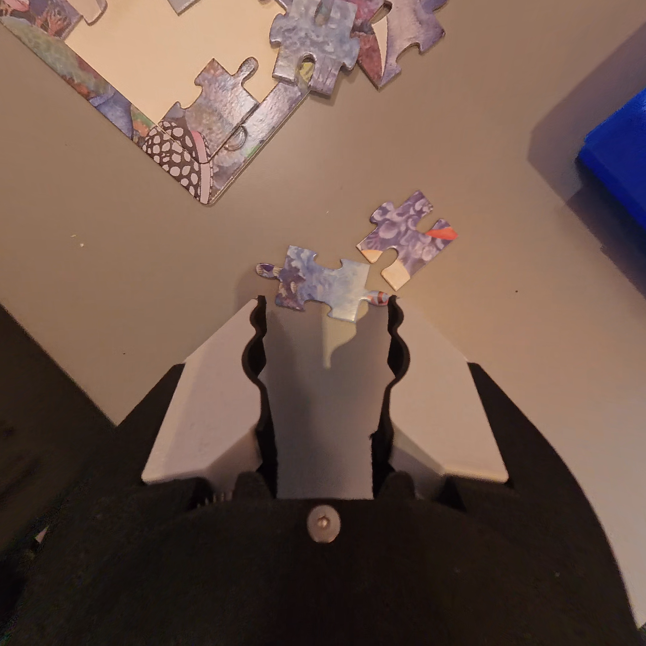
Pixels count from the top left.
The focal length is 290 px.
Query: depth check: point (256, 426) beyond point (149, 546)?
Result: Yes
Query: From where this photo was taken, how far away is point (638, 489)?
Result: Approximately 16.2 centimeters
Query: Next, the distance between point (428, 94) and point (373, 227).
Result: Approximately 7.8 centimeters
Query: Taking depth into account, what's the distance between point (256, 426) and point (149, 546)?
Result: Approximately 2.9 centimeters
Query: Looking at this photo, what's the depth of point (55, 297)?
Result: Approximately 16.7 centimeters
